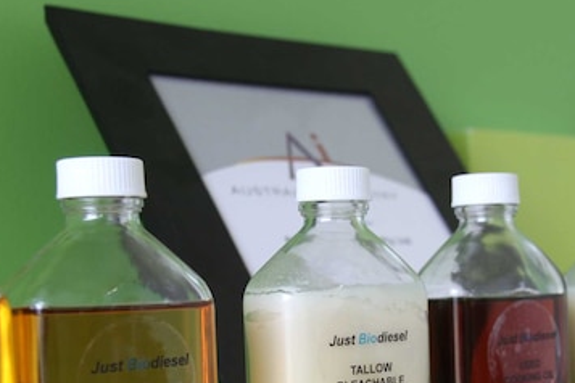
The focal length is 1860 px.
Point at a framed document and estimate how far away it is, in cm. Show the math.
Pixel: (255, 145)
Edge pixels: (55, 42), (451, 219)
Size in the image = sqrt((451 - 55)^2 + (219 - 42)^2) = 434 px
Real size: about 18.3 cm
Depth = focal length * real size / size in the image = 1860 * 18.3 / 434 = 78.4 cm
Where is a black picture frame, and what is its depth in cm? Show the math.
Pixel: (168, 160)
Edge pixels: (45, 21), (451, 221)
Size in the image = sqrt((451 - 45)^2 + (221 - 21)^2) = 453 px
Real size: about 18.3 cm
Depth = focal length * real size / size in the image = 1860 * 18.3 / 453 = 75.1 cm
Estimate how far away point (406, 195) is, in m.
0.844
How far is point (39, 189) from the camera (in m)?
0.762
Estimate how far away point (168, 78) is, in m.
0.767
